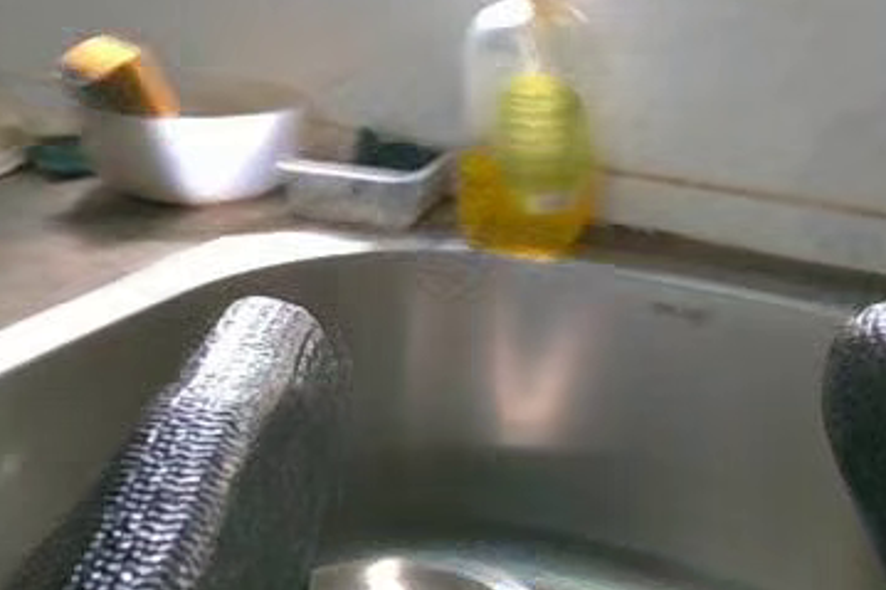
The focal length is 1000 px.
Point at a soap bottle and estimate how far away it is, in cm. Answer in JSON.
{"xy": [526, 166], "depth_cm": 51.5}
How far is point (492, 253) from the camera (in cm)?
53.3
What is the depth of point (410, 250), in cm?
52.9
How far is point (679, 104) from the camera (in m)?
0.547
